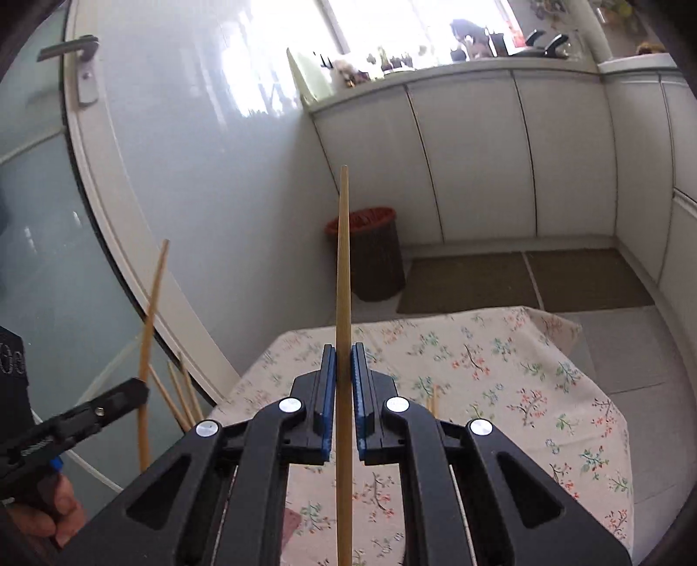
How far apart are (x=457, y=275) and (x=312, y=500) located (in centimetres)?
92.5

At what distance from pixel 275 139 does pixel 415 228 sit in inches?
25.58

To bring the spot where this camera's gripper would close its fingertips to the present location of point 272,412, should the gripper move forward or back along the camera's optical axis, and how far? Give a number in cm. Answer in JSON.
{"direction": "back", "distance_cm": 5.2}

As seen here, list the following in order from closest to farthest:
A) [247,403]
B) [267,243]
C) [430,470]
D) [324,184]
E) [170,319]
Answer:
[430,470] → [170,319] → [247,403] → [267,243] → [324,184]

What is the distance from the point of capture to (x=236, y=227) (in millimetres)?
649

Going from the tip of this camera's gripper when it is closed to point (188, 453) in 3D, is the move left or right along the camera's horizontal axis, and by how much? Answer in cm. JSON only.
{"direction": "left", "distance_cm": 4.4}

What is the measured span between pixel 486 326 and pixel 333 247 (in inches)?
30.73

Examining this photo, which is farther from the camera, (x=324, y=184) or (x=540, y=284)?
(x=324, y=184)

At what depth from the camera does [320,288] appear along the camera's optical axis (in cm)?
97.7

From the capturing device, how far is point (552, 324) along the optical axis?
36.4 centimetres

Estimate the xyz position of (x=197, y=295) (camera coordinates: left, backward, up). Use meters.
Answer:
(0.329, -0.544, -0.016)

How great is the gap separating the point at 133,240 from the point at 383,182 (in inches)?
35.81

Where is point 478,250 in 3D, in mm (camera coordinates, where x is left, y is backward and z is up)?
(-564, -1015, 160)

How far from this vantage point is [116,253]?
288 mm

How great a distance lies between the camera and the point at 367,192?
105.9 centimetres

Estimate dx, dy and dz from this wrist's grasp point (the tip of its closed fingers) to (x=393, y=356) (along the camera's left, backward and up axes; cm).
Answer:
(-7.4, -26.6, -6.6)

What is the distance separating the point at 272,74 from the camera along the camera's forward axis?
72.3cm

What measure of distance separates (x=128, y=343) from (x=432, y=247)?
1090 mm

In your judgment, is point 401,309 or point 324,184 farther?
point 324,184

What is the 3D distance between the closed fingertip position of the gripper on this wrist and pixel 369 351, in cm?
30.1

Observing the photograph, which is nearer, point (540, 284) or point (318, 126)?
point (540, 284)

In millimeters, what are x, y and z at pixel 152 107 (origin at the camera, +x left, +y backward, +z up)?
(434, -387, 412)

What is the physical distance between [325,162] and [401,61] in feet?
2.84

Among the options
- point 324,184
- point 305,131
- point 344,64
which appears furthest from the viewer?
point 344,64

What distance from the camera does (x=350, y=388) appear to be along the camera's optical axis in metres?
0.11

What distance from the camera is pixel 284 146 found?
0.81 m

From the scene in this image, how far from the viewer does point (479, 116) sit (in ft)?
2.31
